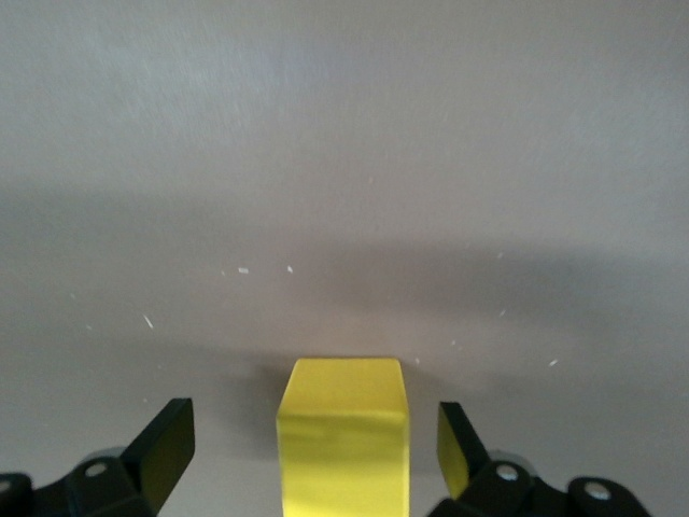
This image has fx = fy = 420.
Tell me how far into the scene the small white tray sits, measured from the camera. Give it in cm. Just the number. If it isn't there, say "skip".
skip
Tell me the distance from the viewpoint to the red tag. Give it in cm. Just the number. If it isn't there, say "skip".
skip
Do you have the block in sight?
yes
From the camera, how far is the spot at (x=599, y=151), in cm? Just the number.
17.6
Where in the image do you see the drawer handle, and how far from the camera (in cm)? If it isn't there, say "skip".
skip
